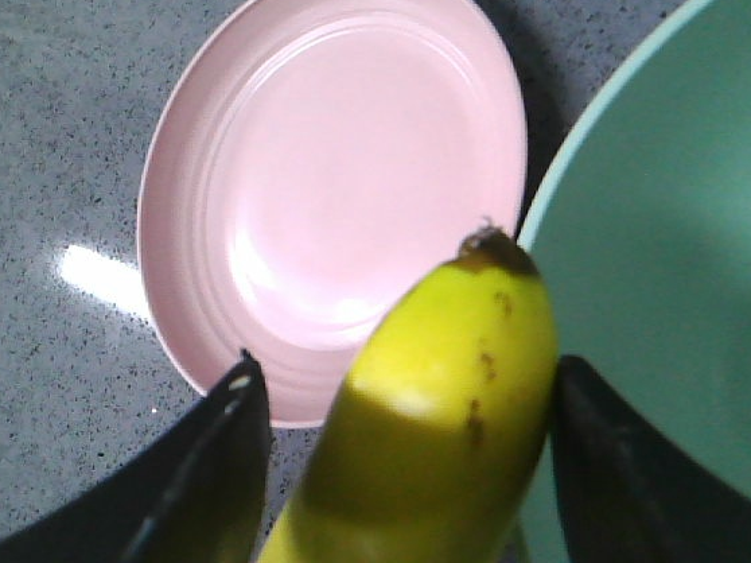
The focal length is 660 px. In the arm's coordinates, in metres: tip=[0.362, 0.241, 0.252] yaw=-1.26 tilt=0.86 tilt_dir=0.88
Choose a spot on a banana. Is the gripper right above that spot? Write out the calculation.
Banana: pixel (421, 462)
Spot straight below the gripper: (406, 404)
Gap right in the image ≈ 0.013 m
Gap up in the image ≈ -0.009 m
Image right, in the arm's axes = (cos(yaw), sin(yaw)) = (cos(-1.26), sin(-1.26)) = (0.306, -0.952)
Image up, in the arm's axes = (-sin(yaw), cos(yaw)) = (0.952, 0.306)
Move = gap right * image right + gap up * image up = 0.013 * (0.306, -0.952) + (-0.009) * (0.952, 0.306) = (-0.005, -0.015) m
Target = tip + move = (0.362, 0.241) + (-0.005, -0.015) = (0.357, 0.226) m
Distance to move = sqrt((-0.005)^2 + (-0.015)^2) = 0.016 m
Lined up (within 0.02 m)? 0.016 < 0.02, so yes
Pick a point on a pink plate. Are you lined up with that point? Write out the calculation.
Pink plate: pixel (341, 132)
Spot straight below the gripper: (406, 404)
Gap right in the image ≈ -0.098 m
Gap up in the image ≈ 0.127 m
Image right, in the arm's axes = (cos(yaw), sin(yaw)) = (cos(-1.26), sin(-1.26)) = (0.306, -0.952)
Image up, in the arm's axes = (-sin(yaw), cos(yaw)) = (0.952, 0.306)
Move = gap right * image right + gap up * image up = -0.098 * (0.306, -0.952) + 0.127 * (0.952, 0.306) = (0.091, 0.132) m
Target = tip + move = (0.362, 0.241) + (0.091, 0.132) = (0.453, 0.373) m
Distance to move = sqrt(0.091^2 + 0.132^2) = 0.160 m
Lined up (within 0.02 m)? 0.160 >= 0.02, so no
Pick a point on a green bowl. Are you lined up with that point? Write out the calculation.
Green bowl: pixel (676, 225)
Spot straight below the gripper: (406, 404)
Gap right in the image ≈ 0.039 m
Gap up in the image ≈ 0.045 m
Image right, in the arm's axes = (cos(yaw), sin(yaw)) = (cos(-1.26), sin(-1.26)) = (0.306, -0.952)
Image up, in the arm's axes = (-sin(yaw), cos(yaw)) = (0.952, 0.306)
Move = gap right * image right + gap up * image up = 0.039 * (0.306, -0.952) + 0.045 * (0.952, 0.306) = (0.055, -0.023) m
Target = tip + move = (0.362, 0.241) + (0.055, -0.023) = (0.417, 0.218) m
Distance to move = sqrt(0.055^2 + (-0.023)^2) = 0.060 m
Lined up (within 0.02 m)? 0.060 >= 0.02, so no
